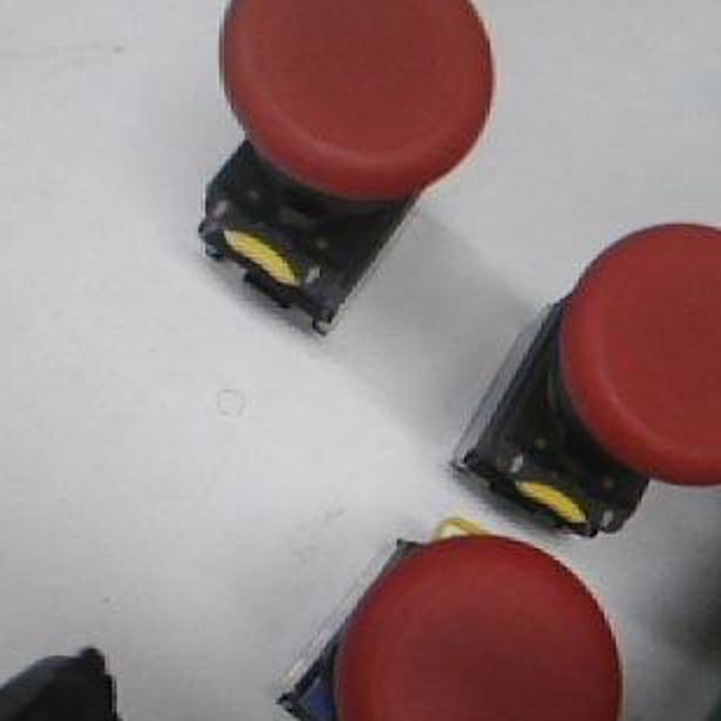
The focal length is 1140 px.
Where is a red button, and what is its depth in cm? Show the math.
Location: (353, 59)
Edges: (225, 79), (491, 79)
Apparent size = 491 - 225 = 266 px
Physical size ≈ 3.7 cm
Depth = focal length * physical size / apparent size = 1140 * 3.7 / 266 = 15.9 cm
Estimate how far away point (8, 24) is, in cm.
22.3
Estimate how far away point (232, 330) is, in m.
0.224
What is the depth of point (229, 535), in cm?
21.8
